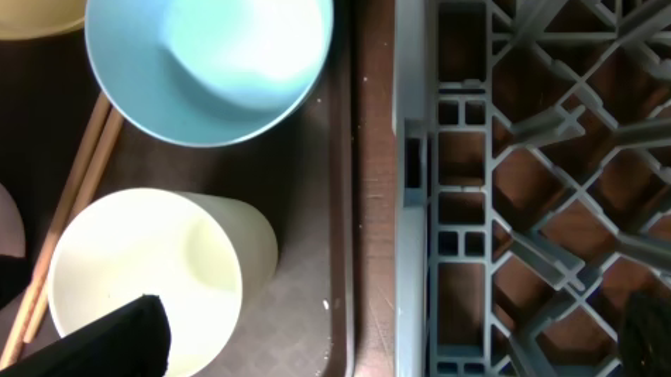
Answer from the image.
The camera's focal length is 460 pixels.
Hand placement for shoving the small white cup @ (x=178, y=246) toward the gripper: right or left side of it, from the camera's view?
Left.

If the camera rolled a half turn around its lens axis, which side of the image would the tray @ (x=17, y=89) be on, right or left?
Right.

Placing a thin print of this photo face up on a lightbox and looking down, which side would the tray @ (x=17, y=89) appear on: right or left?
Left.

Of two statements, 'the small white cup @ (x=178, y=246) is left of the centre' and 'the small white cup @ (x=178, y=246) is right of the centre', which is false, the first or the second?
The second.

